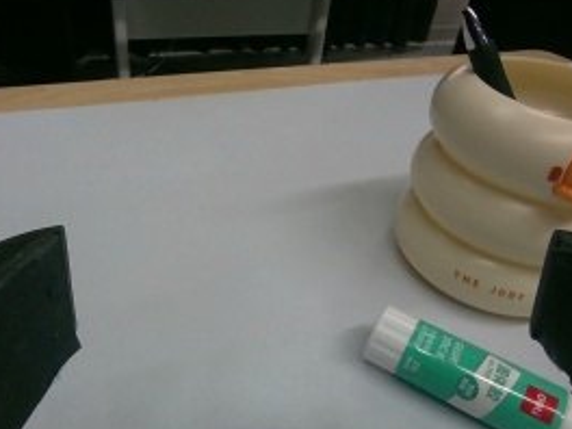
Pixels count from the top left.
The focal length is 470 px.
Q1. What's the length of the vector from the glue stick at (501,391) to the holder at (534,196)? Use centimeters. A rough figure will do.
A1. Best guess: 8 centimeters.

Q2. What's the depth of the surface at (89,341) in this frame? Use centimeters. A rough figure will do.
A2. Somewhere near 19 centimeters.

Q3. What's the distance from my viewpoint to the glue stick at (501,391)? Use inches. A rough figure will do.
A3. 7 inches.

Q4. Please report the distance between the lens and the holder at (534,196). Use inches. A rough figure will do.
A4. Depth: 8 inches.

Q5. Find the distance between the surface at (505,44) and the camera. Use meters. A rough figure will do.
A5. Somewhere near 1.24 meters.

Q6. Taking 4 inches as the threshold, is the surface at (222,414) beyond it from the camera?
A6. yep

